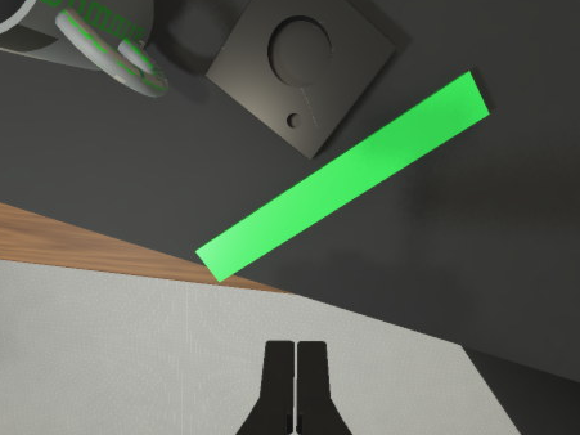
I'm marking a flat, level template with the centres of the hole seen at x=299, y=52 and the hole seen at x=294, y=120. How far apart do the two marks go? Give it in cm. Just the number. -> 3.5
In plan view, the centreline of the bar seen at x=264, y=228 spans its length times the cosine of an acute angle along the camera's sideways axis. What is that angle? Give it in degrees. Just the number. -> 34
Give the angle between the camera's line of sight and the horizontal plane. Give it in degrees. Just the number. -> 76
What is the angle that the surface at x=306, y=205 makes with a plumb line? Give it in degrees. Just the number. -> 90
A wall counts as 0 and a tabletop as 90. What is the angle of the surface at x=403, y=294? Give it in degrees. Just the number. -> 90
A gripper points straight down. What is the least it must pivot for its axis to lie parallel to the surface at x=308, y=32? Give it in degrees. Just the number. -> 90
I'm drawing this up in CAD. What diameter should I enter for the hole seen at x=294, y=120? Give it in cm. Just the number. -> 0.8
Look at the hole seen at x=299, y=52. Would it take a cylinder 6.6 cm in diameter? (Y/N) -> N.
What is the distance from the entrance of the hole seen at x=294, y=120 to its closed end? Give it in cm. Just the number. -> 1.0
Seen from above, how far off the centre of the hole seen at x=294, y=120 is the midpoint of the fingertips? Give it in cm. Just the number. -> 8.6
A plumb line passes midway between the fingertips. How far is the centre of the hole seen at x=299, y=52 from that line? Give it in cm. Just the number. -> 12.0
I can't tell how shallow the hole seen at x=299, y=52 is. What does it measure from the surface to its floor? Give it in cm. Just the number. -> 0.9
